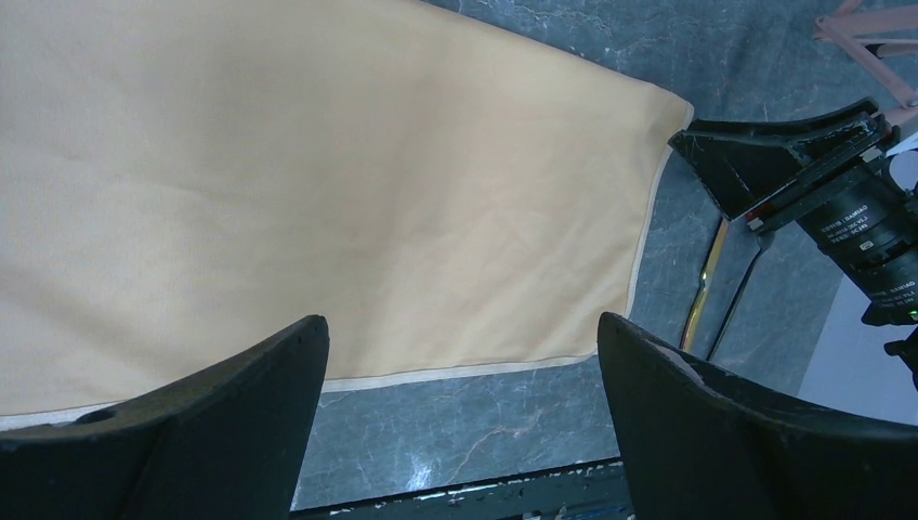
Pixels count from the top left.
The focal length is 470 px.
Prompt: you're the gripper. is the cloth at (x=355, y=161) less than 40 centimeters from your fingertips?
Response: Yes.

